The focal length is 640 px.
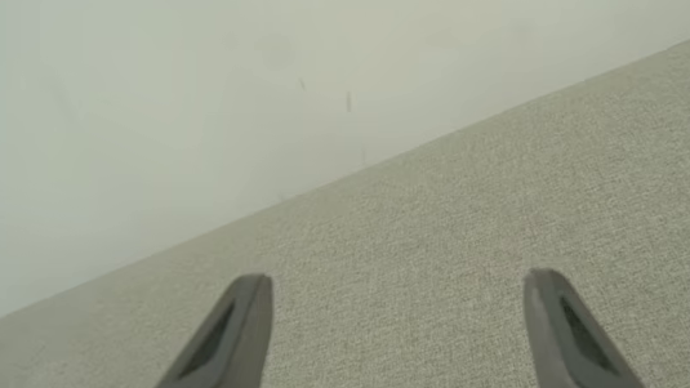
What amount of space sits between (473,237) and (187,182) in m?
0.469

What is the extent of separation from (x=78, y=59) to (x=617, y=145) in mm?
545

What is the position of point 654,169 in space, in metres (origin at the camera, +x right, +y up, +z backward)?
(0.154, 0.013, -0.301)

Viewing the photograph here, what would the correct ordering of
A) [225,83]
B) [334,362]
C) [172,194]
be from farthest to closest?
[172,194], [225,83], [334,362]

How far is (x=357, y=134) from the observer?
26.71 inches

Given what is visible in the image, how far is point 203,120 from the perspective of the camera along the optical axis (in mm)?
692

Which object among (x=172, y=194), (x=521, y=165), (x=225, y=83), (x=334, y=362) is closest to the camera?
(x=334, y=362)

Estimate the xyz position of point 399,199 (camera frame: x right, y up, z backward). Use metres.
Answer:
(0.036, -0.003, -0.407)

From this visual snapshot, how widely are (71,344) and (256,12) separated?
1.140ft

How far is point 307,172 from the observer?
0.704 meters

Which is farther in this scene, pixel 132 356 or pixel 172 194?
pixel 172 194

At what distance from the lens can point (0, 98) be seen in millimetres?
709

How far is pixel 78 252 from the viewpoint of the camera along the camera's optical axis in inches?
31.08

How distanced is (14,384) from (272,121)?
35.0cm

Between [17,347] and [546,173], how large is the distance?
1.367 feet

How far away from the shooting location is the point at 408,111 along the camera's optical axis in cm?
65.9

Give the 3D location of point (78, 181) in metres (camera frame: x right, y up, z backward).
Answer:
(-0.294, 0.012, -0.745)

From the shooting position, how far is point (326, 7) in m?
0.624

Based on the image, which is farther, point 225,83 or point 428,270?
point 225,83

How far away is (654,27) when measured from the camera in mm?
588

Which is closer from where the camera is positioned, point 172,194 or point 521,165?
point 521,165

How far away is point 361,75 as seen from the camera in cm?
64.8

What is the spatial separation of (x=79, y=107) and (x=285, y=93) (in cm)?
21.8
